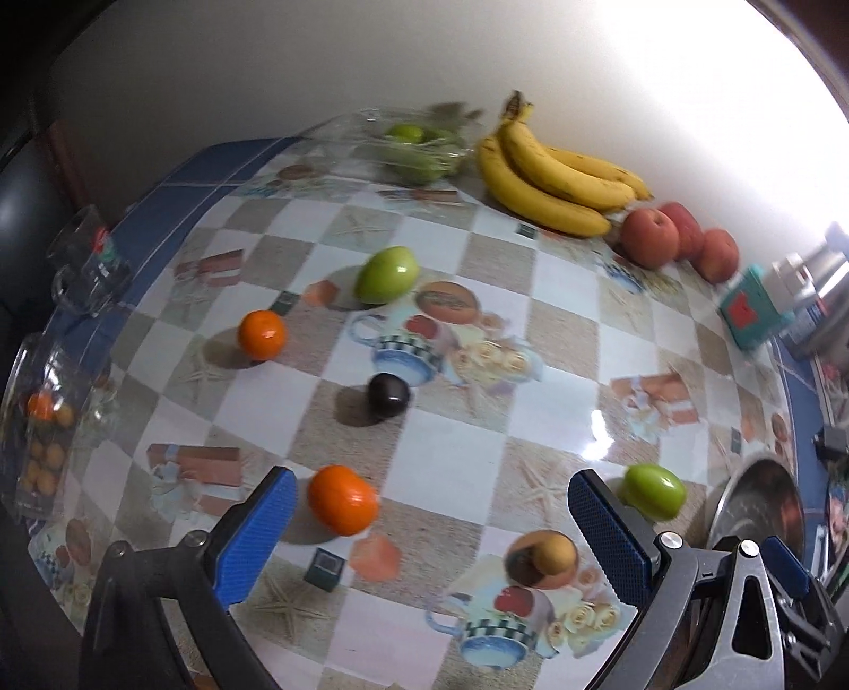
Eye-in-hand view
In image terms, the vertical direction the green fruit near [390, 272] must move to reach the orange near [340, 497] is down.
the depth move for the orange near [340, 497] to reach the green fruit near [390, 272], relative to the camera, is farther
